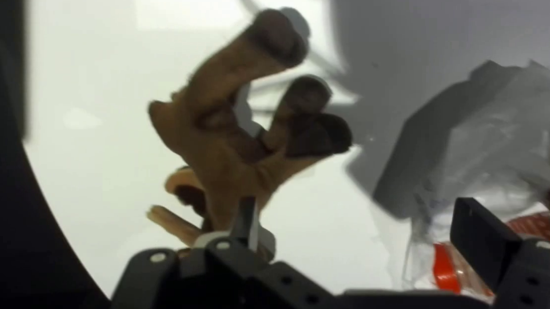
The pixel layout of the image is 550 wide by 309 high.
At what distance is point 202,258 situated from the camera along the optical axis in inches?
4.47

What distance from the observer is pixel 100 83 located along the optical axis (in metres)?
0.305

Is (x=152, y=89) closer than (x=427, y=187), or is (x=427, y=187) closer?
(x=427, y=187)

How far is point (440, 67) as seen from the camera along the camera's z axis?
260mm

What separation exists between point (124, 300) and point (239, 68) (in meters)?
0.163

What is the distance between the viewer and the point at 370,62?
0.869 feet

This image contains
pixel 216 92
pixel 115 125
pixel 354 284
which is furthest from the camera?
pixel 354 284

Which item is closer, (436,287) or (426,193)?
(426,193)

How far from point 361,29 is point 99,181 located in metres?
0.274

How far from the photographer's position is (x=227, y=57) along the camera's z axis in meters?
0.228

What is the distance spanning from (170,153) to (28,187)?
0.538 feet

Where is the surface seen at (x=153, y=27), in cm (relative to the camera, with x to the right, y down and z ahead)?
(-9.0, -9.4, 27.6)

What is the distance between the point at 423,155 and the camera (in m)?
0.295

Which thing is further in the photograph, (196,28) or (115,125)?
(115,125)

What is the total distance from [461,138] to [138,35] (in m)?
0.248

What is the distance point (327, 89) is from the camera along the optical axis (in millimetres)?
279

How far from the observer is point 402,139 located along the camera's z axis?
0.954ft

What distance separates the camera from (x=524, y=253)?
4.26 inches

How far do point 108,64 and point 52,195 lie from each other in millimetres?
163

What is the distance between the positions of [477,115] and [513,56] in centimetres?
4.6

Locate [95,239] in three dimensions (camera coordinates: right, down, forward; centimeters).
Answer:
(-19.1, 9.0, 39.5)

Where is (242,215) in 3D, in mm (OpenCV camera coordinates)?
(-12, 23, 137)

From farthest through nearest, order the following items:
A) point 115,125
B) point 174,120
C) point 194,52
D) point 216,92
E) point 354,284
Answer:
point 354,284 → point 115,125 → point 194,52 → point 174,120 → point 216,92
